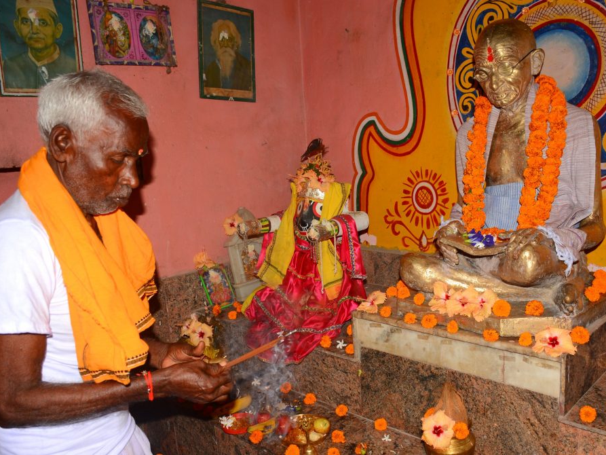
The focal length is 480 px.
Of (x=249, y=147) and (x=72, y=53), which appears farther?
(x=249, y=147)

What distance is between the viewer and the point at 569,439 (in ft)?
8.59

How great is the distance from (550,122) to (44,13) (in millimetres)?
3800

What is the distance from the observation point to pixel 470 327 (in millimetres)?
3002

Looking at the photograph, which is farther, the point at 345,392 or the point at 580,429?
the point at 345,392

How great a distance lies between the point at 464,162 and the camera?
3785mm

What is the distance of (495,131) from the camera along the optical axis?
352cm

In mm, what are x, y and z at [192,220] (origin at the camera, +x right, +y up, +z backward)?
(-1109, 71, -4846)

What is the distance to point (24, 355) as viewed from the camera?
1.42 metres

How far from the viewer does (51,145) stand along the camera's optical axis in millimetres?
1645

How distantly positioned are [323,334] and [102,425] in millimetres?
2434

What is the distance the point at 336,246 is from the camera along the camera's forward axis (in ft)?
14.4

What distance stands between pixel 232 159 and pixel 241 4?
5.33ft

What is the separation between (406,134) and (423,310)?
7.21 ft

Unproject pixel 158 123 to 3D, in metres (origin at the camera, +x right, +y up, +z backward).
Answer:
(-1.35, 0.97, -4.52)

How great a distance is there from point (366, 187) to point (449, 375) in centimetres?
266

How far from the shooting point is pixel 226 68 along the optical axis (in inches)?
197

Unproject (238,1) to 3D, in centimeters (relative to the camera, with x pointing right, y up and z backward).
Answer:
(-67, 236, -505)

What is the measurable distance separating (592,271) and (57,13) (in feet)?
15.4

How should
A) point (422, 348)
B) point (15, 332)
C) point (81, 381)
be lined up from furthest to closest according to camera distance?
point (422, 348) → point (81, 381) → point (15, 332)

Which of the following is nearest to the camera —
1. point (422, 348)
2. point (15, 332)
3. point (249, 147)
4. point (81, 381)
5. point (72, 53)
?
point (15, 332)

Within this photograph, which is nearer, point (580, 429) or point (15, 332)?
point (15, 332)

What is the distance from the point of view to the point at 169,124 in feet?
15.1
